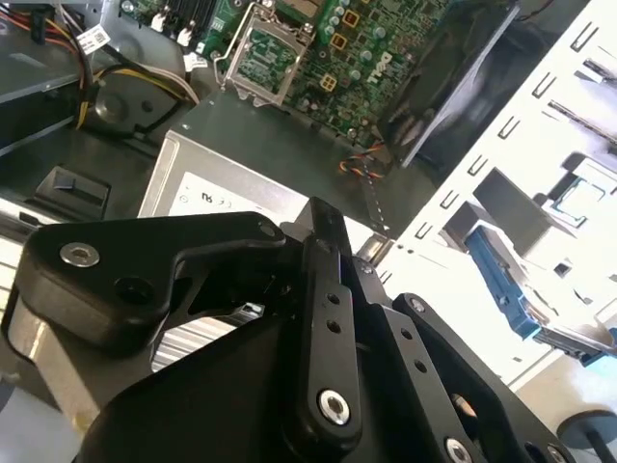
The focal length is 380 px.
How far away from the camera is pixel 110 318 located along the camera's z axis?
63 mm

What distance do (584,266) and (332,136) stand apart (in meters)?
0.333

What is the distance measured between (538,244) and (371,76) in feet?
0.604

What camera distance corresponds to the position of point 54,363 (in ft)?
0.214

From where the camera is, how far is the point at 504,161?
36.0cm

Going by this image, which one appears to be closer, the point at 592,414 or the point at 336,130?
the point at 336,130

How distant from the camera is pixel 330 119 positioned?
0.338 m

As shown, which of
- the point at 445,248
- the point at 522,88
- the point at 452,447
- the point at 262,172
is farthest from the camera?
the point at 445,248

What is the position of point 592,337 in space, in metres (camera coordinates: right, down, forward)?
(0.219, 0.082, 0.290)

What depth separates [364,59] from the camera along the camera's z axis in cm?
31.0

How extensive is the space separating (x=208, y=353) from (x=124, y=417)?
0.064ft

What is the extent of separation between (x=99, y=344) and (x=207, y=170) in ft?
0.514

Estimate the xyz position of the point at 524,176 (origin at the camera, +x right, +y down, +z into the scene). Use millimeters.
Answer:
(211, -53, 368)

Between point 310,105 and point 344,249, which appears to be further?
point 310,105

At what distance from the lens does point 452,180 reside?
196 mm

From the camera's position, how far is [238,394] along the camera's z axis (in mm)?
65

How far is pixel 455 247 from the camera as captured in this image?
1.375 ft

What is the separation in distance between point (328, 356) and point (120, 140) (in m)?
0.353

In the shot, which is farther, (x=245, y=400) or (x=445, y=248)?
(x=445, y=248)

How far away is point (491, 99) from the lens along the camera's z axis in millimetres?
189

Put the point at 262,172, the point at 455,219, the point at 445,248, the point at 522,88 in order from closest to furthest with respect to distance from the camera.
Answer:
the point at 522,88 < the point at 262,172 < the point at 455,219 < the point at 445,248

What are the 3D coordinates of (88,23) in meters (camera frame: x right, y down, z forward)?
(-0.176, -0.167, 0.303)

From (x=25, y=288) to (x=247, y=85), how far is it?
0.265 m
